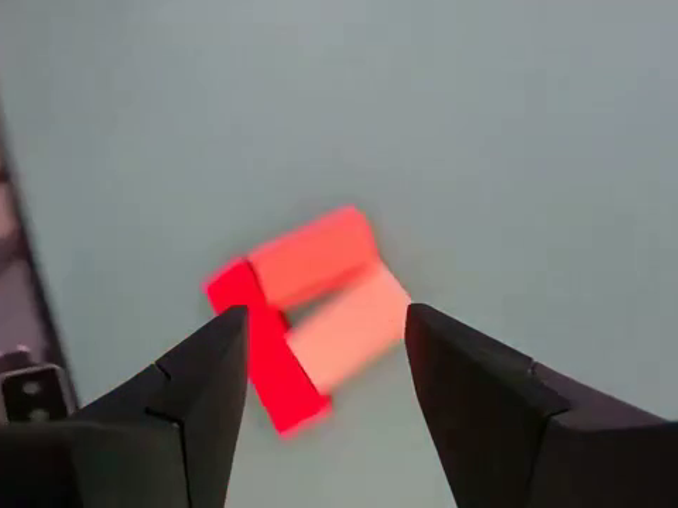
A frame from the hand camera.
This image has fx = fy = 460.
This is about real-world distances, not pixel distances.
Question: What's the straight distance from the point at (21, 202) over to the point at (24, 329)?
Answer: Straight line: 3.8 inches.

Question: What is the true 3D distance from the point at (109, 44) to the point at (390, 325)?
Answer: roughly 10.6 inches

Question: From where this photo was taken, how far away is the point at (24, 329)?
Answer: Its depth is about 12.2 inches.

Question: Judging from the image, how far is the point at (2, 223) from the point at (363, 330)?
Answer: Somewhere around 12.0 inches.

Question: What's the distance from my viewpoint to the point at (295, 470)?
Answer: The depth is 9.4 inches.

Question: What depth would a depth sensor at the camera report for the point at (109, 44)?
Answer: Looks like 12.0 inches.

Question: Please report the distance between the lens and the point at (21, 202).
Answer: That's 13.0 inches.

